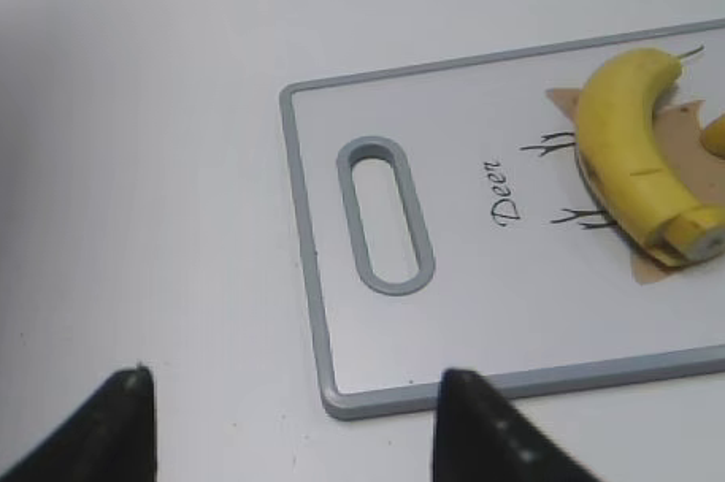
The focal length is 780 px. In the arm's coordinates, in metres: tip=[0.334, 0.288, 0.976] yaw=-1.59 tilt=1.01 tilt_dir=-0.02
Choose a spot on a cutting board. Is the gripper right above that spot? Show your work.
Cutting board: at (522, 290)
Going straight down, the gripper lands: below the picture
Offset right in the picture ≈ 0.115 m
Offset up in the picture ≈ 0.157 m
Picture right, in the arm's axes = (cos(yaw), sin(yaw)) = (cos(-1.59), sin(-1.59)) = (-0.019, -1.000)
Picture up, in the arm's axes = (-sin(yaw), cos(yaw)) = (1.000, -0.019)
Move = offset right × picture right + offset up × picture up = 0.115 × (-0.019, -1.000) + 0.157 × (1.000, -0.019) = (0.155, -0.118) m
Target = tip + move = (0.334, 0.288) + (0.155, -0.118) = (0.489, 0.170) m
Distance to move = √(0.155² + (-0.118)²) = 0.195 m
Lined up (within 0.02 m)? 0.195 ≥ 0.02, so no
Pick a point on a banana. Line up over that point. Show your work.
Banana: at (629, 176)
Going straight down, the gripper lands: below the picture
Offset right in the picture ≈ 0.166 m
Offset up in the picture ≈ 0.204 m
Picture right, in the arm's axes = (cos(yaw), sin(yaw)) = (cos(-1.59), sin(-1.59)) = (-0.019, -1.000)
Picture up, in the arm's axes = (-sin(yaw), cos(yaw)) = (1.000, -0.019)
Move = offset right × picture right + offset up × picture up = 0.166 × (-0.019, -1.000) + 0.204 × (1.000, -0.019) = (0.201, -0.170) m
Target = tip + move = (0.334, 0.288) + (0.201, -0.170) = (0.535, 0.118) m
Distance to move = √(0.201² + (-0.170)²) = 0.263 m
Lined up already (within 0.02 m)? 0.263 ≥ 0.02, so no
